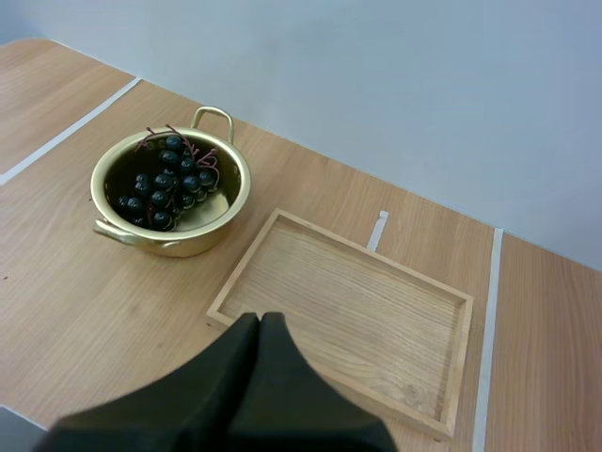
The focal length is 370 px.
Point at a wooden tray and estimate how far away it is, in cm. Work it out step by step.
Location: (379, 327)
Opposite edges: (235, 269), (462, 373)
Size in pixels = √((462 - 235)² + (373 - 269)²) = 250 px
Actual size ≈ 25.9 cm
Depth = focal length × actual size / size in pixels = 370 × 25.9 / 250 = 38.3 cm
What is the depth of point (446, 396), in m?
0.363
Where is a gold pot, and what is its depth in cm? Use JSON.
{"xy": [201, 228], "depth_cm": 36.4}
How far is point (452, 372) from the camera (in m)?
0.374
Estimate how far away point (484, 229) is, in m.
0.522
